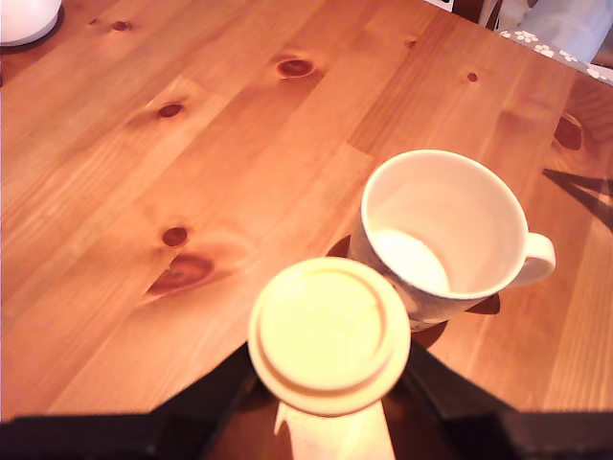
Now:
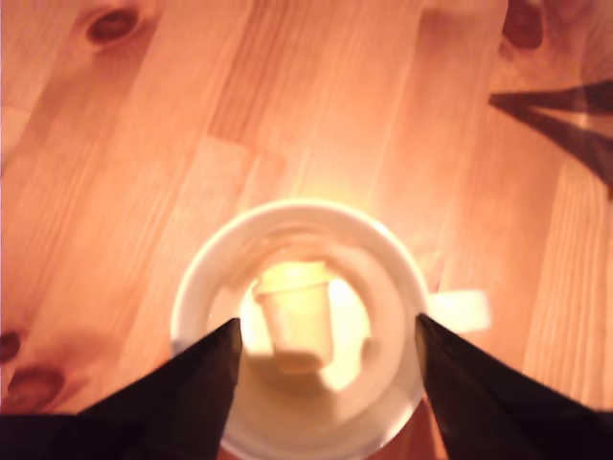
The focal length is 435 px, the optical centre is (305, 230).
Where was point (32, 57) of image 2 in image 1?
[238, 70]
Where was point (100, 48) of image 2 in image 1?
[284, 77]
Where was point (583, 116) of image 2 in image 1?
[607, 197]
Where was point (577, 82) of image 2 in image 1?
[603, 176]
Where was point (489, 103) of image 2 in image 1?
[543, 173]
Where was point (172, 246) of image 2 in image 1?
[310, 203]
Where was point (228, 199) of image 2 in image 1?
[354, 185]
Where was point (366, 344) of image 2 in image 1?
hidden
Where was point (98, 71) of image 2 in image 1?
[280, 90]
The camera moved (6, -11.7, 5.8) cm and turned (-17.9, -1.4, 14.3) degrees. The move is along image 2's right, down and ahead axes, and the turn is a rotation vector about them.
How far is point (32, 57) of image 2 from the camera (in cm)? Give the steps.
Same point in image 1: (238, 70)
Lens distortion: small
Corrected for the turn = (238, 70) rotated by (17.9, 1.4, -14.3) degrees = (175, -82)
Disparity in x = 175 - 32 = 143 px
Pixels from centre = 175 - 305 = -130 px
Depth = (focal length * move right - pixels from centre * move ahead) / disparity = (435 * 6 - (-130) * 5.8) / 143 = (2610 - (-754)) / 143 = 3364 / 143 = 23.5 cm
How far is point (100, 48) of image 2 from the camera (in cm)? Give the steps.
Same point in image 1: (284, 77)
Lens distortion: small
Corrected for the turn = (284, 77) rotated by (17.9, 1.4, -14.3) degrees = (229, -88)
Disparity in y = -88 - 48 = -136 px
Pixels from centre = -88 - 230 = -318 px
Depth = (focal length * move down - pixels from centre * move ahead) / disparity = (435 * (-11.7) - (-318) * 5.8) / (-136) = (-5089.5 - (-1844.4)) / (-136) = -3245.1 / (-136) = 23.9 cm
